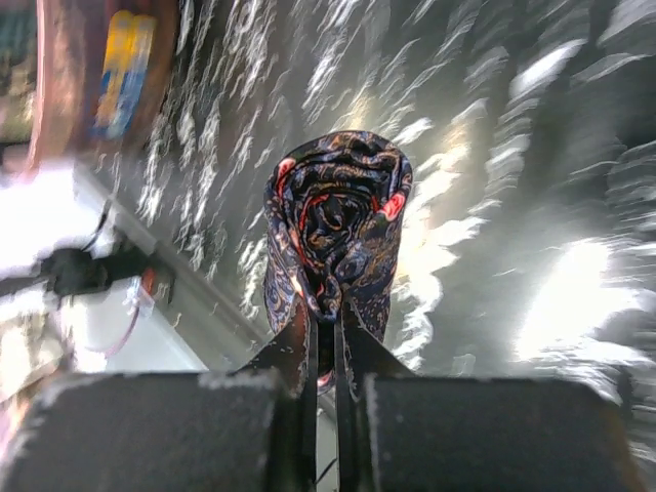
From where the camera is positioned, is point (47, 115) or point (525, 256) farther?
point (47, 115)

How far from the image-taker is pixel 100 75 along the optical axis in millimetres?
472

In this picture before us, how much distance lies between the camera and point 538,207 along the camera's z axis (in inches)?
11.24

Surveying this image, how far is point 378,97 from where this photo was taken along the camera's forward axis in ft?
1.143

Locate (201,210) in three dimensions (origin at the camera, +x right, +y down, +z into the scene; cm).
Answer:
(-17.7, -5.4, 54.5)

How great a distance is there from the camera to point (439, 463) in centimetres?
3.3

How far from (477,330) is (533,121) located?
6.56 inches

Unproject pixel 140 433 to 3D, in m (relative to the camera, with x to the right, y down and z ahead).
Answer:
(-0.015, 0.014, 0.031)

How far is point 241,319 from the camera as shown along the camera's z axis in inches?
20.98

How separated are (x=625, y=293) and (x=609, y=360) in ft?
0.162

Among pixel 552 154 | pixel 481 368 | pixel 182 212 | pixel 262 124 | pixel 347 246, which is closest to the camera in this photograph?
pixel 347 246

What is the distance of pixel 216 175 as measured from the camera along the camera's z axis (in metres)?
0.509

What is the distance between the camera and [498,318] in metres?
0.318

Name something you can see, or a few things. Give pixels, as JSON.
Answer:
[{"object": "rolled tie", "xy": [338, 231]}]

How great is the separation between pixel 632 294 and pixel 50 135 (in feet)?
1.990

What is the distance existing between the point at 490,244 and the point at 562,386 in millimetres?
298

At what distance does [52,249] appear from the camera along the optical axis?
1.980 feet

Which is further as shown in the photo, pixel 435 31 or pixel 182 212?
pixel 182 212
